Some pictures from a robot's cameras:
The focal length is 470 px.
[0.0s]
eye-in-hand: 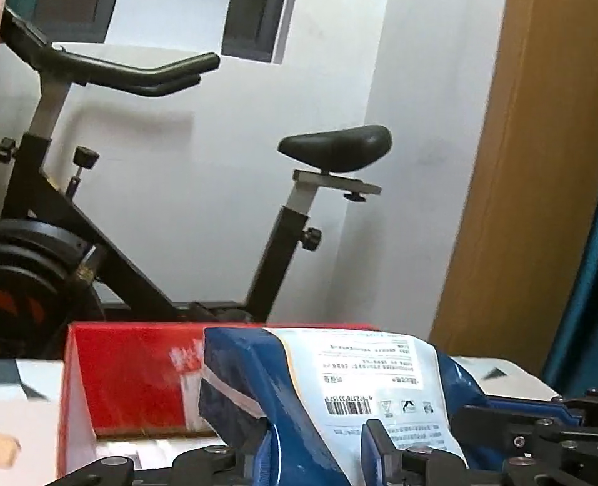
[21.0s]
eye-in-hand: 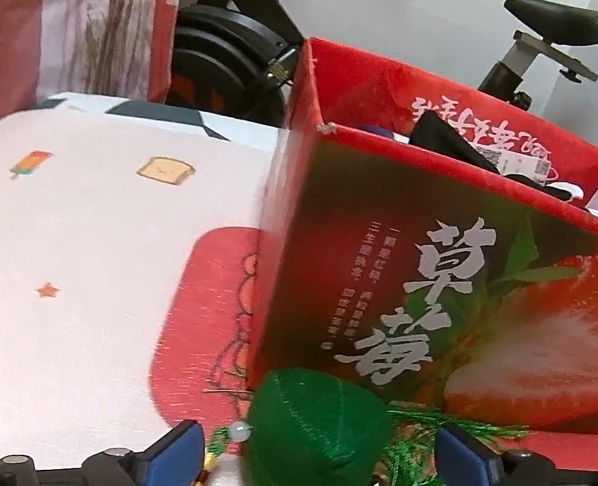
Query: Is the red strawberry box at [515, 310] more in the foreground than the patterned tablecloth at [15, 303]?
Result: Yes.
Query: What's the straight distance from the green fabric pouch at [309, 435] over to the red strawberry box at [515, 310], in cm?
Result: Roughly 10.2 centimetres.
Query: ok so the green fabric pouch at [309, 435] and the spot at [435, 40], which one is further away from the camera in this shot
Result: The spot at [435, 40].
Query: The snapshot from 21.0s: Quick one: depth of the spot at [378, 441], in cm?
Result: Roughly 14.4 centimetres.
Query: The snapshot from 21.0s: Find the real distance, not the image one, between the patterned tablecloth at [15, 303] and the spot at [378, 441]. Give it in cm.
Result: Roughly 19.4 centimetres.
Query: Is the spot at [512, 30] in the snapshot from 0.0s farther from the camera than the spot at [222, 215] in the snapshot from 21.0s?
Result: Yes.
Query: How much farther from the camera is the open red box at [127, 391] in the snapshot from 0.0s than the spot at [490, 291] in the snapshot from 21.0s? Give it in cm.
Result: 22.3 centimetres.
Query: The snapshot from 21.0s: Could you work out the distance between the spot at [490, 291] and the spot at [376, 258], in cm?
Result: Roughly 4.9 centimetres.
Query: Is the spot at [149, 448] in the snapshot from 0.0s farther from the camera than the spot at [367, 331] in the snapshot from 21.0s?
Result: Yes.
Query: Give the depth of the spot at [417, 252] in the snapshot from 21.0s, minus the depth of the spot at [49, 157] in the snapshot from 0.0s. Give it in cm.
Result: -92.2 centimetres.
